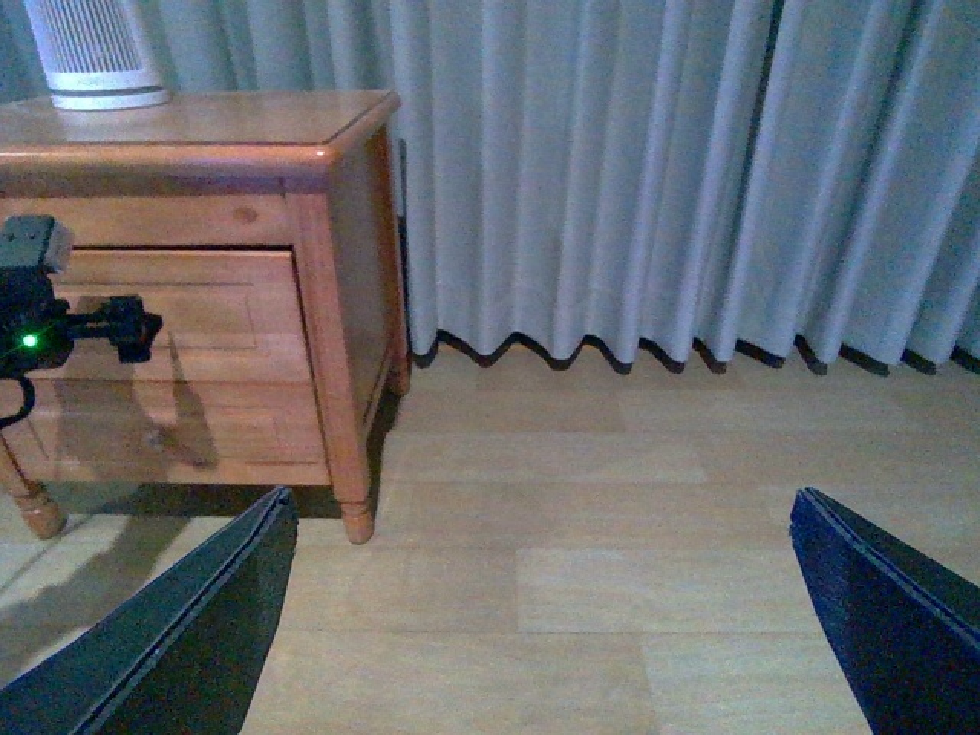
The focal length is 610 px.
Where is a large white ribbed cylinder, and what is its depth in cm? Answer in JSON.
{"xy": [94, 54], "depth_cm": 68.1}
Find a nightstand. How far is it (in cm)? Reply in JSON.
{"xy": [331, 228], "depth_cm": 56.3}
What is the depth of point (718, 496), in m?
0.892
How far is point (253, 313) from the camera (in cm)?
60.3
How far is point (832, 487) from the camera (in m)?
0.912
